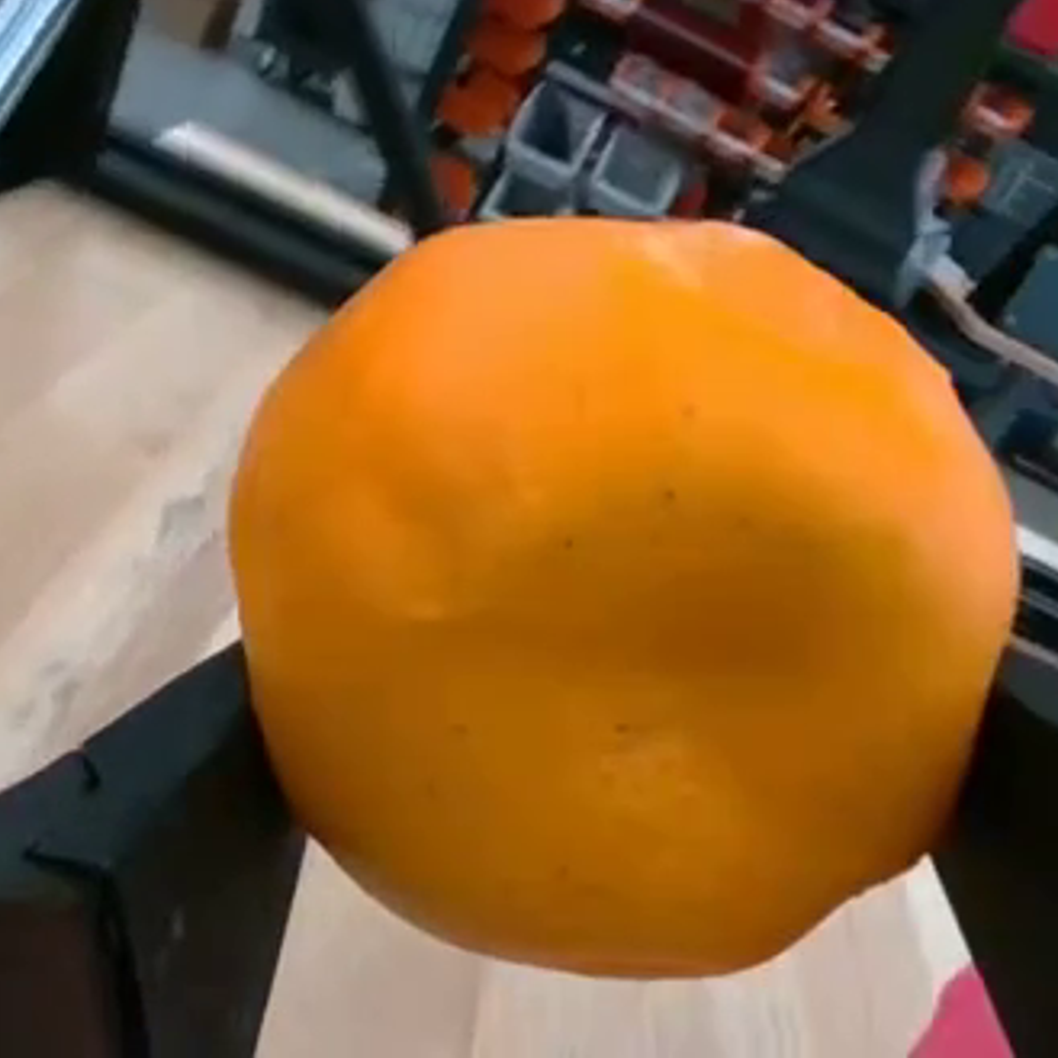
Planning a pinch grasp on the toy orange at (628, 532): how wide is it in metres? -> 0.060 m
